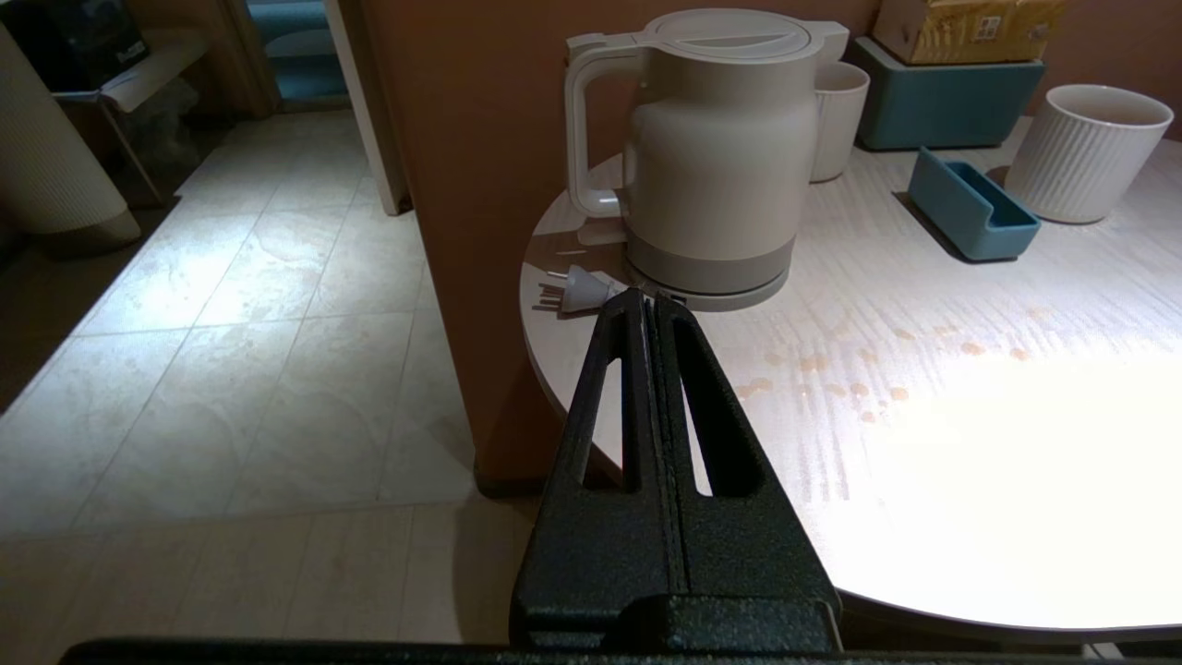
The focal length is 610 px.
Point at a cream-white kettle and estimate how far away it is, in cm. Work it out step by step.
Position in the image: (707, 201)
Opposite edges: (566, 128), (811, 165)
Apparent size = sqrt((811 - 566)^2 + (165 - 128)^2) = 248 px
Real size: about 17.6 cm
Distance = focal length * real size / apparent size = 610 * 17.6 / 248 = 43.3 cm
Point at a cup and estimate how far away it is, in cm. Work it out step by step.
Position in the image: (1097, 127)
Opposite edges: (1048, 219), (1119, 89)
Apparent size = sqrt((1119 - 1048)^2 + (219 - 89)^2) = 148 px
Real size: about 13.2 cm
Distance = focal length * real size / apparent size = 610 * 13.2 / 148 = 54.4 cm
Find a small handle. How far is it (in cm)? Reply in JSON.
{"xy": [601, 54], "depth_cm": 39.3}
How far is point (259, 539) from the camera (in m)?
1.149
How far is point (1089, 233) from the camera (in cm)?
55.8
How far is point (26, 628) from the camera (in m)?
1.059
